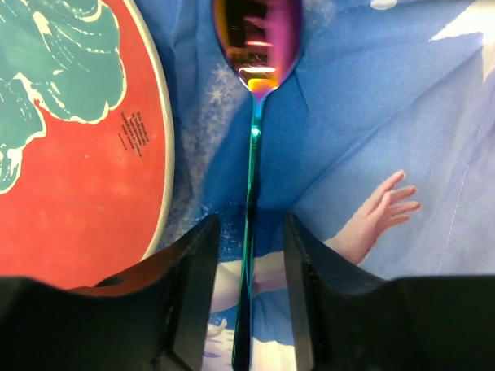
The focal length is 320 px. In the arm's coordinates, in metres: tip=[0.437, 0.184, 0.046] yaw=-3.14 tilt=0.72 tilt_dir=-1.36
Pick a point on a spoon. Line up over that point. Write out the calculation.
Spoon: pixel (257, 13)
Where the gripper would land: (252, 217)
Gap right in the picture ≈ 0.007 m
Gap up in the picture ≈ 0.086 m
Picture right, in the arm's axes = (cos(yaw), sin(yaw)) = (cos(-3.14), sin(-3.14)) = (-1.000, -0.002)
Picture up, in the arm's axes = (-sin(yaw), cos(yaw)) = (0.002, -1.000)
Move = gap right · picture right + gap up · picture up = 0.007 · (-1.000, -0.002) + 0.086 · (0.002, -1.000) = (-0.007, -0.086) m
Target = tip + move = (0.437, 0.184) + (-0.007, -0.086) = (0.430, 0.098) m
Length of the move = √((-0.007)² + (-0.086)²) = 0.086 m
Lined up to begin with (within 0.02 m)? 0.086 ≥ 0.02, so no
